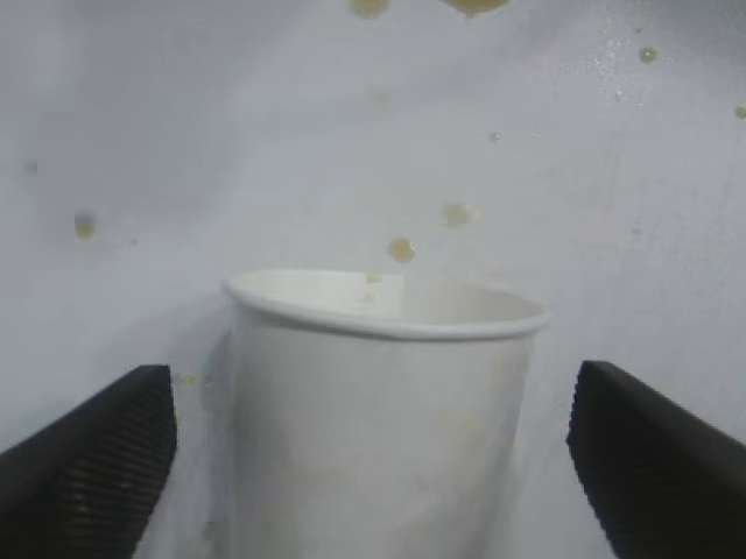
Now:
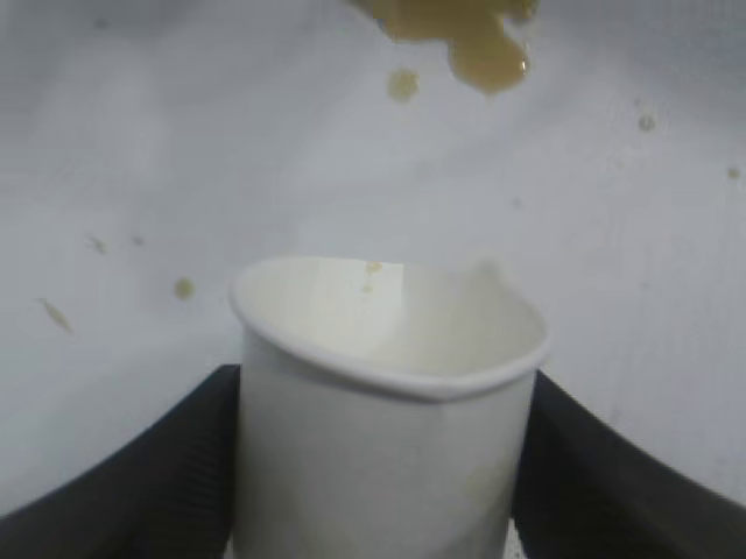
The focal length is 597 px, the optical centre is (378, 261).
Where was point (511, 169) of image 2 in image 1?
[489, 100]
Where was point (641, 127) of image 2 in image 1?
[642, 58]
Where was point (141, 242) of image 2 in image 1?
[35, 167]
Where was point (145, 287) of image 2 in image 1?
[38, 222]
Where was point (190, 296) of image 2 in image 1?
[92, 236]
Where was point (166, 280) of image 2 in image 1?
[65, 215]
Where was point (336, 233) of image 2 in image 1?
[277, 167]
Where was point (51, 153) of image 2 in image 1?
out of view
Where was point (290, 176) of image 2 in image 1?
[224, 95]
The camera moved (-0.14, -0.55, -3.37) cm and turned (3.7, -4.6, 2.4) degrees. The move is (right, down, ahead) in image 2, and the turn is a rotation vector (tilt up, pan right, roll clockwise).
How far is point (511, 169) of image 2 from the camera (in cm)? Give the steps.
Same point in image 1: (489, 100)
Lens distortion: small
Without the rotation = (489, 100) rotated by (-3.7, 4.6, -2.4) degrees = (531, 133)
Disparity in y = 133 − 169 = -36 px
Pixels from centre = 133 − 261 = -128 px
Depth = (focal length × move down − pixels from centre × move ahead) ÷ disparity = (597 × (-0.55) − (-128) × (-3.37)) ÷ (-36) = (-328.35 − 431.36) ÷ (-36) = -759.71 ÷ (-36) = 21.1 cm
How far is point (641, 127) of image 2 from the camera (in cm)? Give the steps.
Same point in image 1: (642, 58)
Lens distortion: small
Without the rotation = (642, 58) rotated by (-3.7, 4.6, -2.4) degrees = (687, 81)
Disparity in x = 687 − 641 = 46 px
Pixels from centre = 687 − 378 = 309 px
Depth = (focal length × move right − pixels from centre × move ahead) ÷ disparity = (597 × (-0.14) − 309 × (-3.37)) ÷ 46 = (-83.58 − (-1041.33)) ÷ 46 = 957.75 ÷ 46 = 20.8 cm
